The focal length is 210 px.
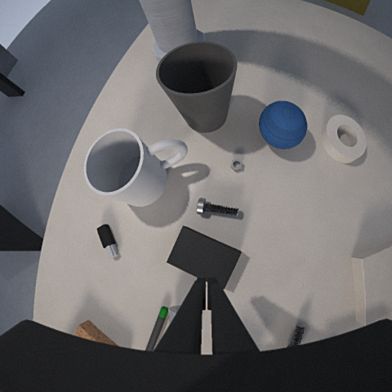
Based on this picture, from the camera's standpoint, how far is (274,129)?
19.9cm

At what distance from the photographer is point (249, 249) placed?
22.6cm

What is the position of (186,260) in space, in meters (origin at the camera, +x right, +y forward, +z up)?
(-0.010, 0.211, -0.067)

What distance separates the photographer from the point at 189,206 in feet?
0.805

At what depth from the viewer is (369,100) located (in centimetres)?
23.2

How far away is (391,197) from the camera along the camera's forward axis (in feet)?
0.665

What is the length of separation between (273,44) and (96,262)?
1.424 ft

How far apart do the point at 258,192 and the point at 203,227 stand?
0.075m

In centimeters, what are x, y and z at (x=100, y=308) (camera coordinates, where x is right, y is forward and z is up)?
(-13.3, 23.9, -15.3)

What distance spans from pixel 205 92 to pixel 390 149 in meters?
0.289

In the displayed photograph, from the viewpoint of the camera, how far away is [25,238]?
92.4 cm

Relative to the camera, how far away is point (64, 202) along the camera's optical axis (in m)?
0.276

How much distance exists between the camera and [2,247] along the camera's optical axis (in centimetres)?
69.5

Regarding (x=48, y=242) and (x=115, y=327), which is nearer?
(x=115, y=327)

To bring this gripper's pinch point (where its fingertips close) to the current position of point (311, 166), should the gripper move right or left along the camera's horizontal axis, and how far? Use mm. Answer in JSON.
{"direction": "right", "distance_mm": 135}

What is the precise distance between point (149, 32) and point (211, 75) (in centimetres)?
23.5

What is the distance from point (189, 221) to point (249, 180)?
84mm

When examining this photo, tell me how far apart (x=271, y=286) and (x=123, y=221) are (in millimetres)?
195

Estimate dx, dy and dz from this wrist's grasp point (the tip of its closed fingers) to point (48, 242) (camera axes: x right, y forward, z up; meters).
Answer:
(-0.240, 0.135, -0.015)

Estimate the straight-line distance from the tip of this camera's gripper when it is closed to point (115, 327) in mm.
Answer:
191

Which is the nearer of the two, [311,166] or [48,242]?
[311,166]

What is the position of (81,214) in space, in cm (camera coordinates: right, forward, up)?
(-16.3, 26.7, -2.7)

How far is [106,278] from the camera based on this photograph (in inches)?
9.66
